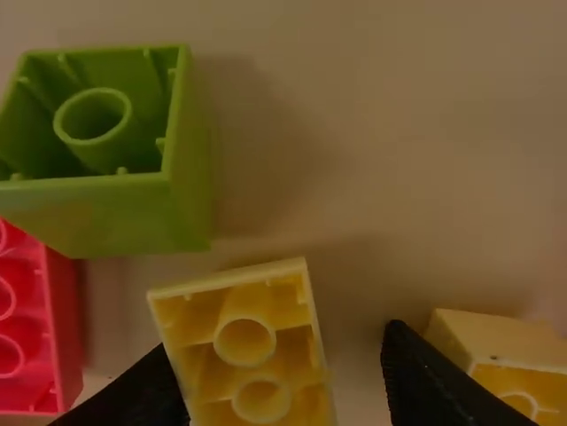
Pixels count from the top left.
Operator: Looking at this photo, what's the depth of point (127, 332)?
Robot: approx. 97 mm
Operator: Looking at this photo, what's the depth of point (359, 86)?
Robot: approx. 80 mm
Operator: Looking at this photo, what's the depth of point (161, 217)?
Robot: approx. 62 mm
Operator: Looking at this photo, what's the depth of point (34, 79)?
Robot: approx. 66 mm
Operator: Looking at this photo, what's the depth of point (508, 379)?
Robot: approx. 80 mm
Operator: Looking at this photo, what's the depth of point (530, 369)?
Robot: approx. 77 mm
